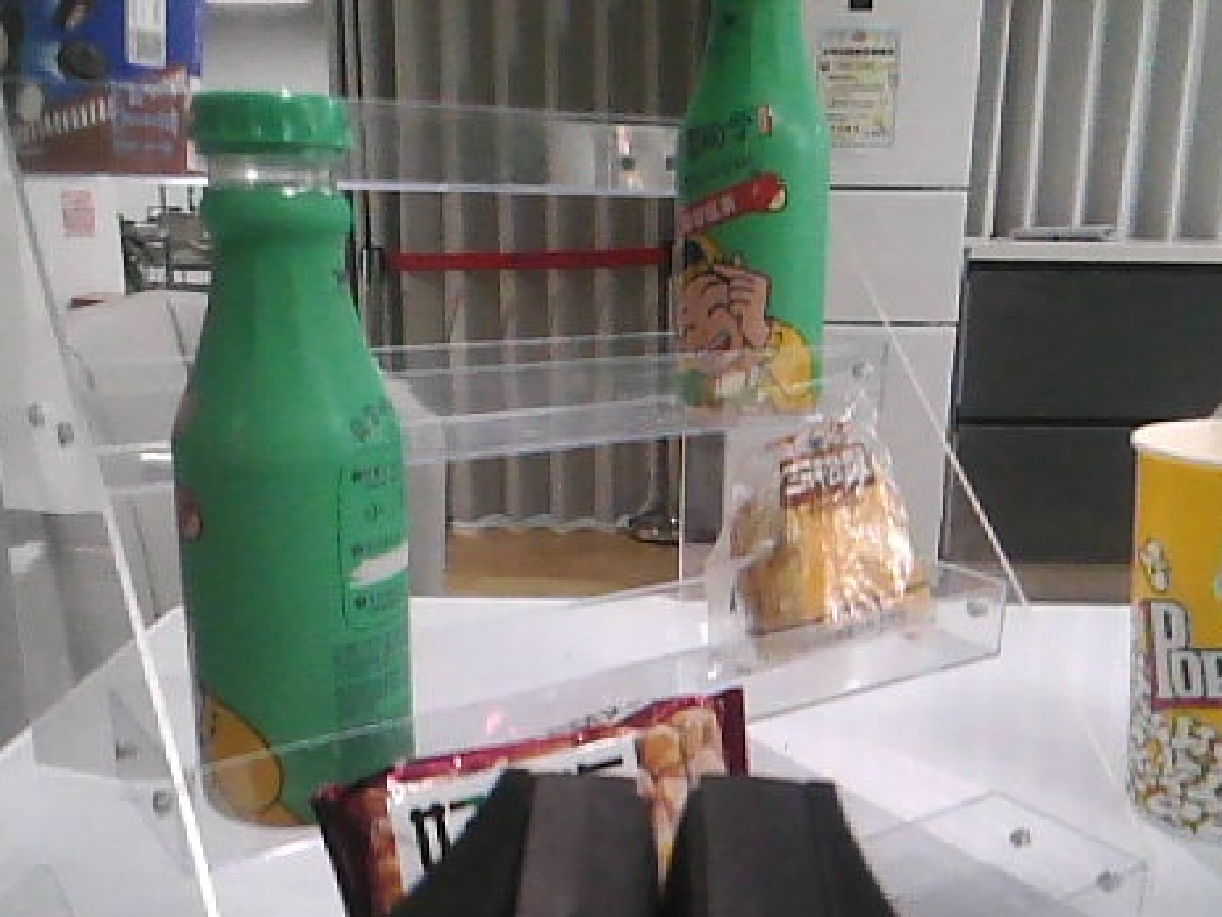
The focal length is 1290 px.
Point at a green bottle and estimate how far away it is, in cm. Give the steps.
Pixel: (288, 441)
Endpoints: (275, 95), (302, 820)
Size in pixels = √((302 − 275)² + (820 − 95)²) = 726 px
Actual size ≈ 20.2 cm
Depth = focal length × actual size ÷ size in pixels = 1290 × 20.2 ÷ 726 = 35.9 cm
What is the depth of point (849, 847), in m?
0.10
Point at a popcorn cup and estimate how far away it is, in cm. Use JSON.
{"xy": [1202, 696], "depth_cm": 58.3}
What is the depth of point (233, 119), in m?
0.34
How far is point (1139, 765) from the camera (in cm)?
62.5
